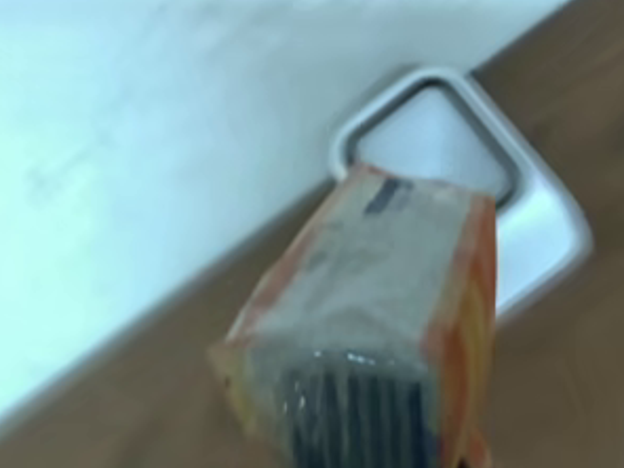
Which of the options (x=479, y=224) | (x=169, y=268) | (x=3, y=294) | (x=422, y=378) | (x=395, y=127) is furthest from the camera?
(x=169, y=268)

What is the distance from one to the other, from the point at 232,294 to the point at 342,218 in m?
0.398

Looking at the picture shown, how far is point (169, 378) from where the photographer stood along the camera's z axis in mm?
480

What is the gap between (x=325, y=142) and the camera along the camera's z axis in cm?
45.5

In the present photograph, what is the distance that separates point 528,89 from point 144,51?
241mm

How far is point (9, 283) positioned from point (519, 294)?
0.310m

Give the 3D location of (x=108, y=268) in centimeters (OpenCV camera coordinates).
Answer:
(-13.3, 2.3, 46.4)

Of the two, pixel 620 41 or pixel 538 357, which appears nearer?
pixel 538 357

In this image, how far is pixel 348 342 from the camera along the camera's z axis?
69 mm

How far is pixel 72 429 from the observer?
50.1 cm

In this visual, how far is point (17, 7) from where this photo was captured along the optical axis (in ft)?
1.026

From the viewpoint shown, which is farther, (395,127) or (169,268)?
(169,268)

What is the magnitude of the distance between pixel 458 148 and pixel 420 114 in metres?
0.028

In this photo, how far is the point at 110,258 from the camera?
457 millimetres

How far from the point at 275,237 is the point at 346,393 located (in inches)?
16.42

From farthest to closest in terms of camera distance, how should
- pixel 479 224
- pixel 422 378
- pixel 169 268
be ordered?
pixel 169 268 > pixel 479 224 > pixel 422 378

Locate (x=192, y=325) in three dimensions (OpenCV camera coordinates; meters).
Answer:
(-0.083, 0.065, 0.488)

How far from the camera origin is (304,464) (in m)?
0.072

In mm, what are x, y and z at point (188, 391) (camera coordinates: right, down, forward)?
(-83, 107, 469)

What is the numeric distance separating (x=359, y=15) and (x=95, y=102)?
0.150 metres

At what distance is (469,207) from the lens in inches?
3.68

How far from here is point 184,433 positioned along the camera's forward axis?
45.9cm
